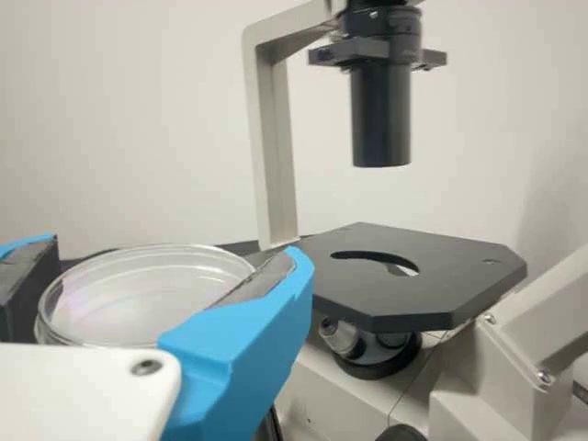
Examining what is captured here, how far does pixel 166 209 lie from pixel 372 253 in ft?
2.709

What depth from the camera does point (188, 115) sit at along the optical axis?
997 millimetres

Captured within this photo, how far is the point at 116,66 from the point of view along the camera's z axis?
0.969 m

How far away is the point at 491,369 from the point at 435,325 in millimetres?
49

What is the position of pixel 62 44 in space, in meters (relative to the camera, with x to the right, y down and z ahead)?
(-0.551, -0.415, 0.959)

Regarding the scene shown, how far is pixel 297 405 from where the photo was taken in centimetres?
36.6

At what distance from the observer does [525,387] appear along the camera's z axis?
231mm

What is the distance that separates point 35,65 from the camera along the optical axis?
0.975 m

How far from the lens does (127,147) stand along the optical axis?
1.021 metres

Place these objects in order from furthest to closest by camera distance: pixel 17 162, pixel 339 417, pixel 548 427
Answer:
pixel 17 162
pixel 339 417
pixel 548 427

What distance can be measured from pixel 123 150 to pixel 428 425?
0.975m

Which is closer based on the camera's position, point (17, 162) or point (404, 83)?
point (404, 83)

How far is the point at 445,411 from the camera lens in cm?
24.5

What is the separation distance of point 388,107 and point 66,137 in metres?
0.983

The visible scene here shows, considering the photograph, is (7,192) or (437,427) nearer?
(437,427)

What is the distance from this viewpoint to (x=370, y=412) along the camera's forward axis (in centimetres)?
29.7

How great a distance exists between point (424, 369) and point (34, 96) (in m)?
1.092

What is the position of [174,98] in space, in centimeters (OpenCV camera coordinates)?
(-29.5, -29.6, 98.6)

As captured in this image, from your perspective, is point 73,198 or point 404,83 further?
point 73,198

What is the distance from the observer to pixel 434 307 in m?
0.240

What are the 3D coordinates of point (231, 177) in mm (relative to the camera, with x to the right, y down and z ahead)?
(-163, -109, 1041)

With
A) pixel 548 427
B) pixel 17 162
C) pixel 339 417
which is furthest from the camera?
pixel 17 162

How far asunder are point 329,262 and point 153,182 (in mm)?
828
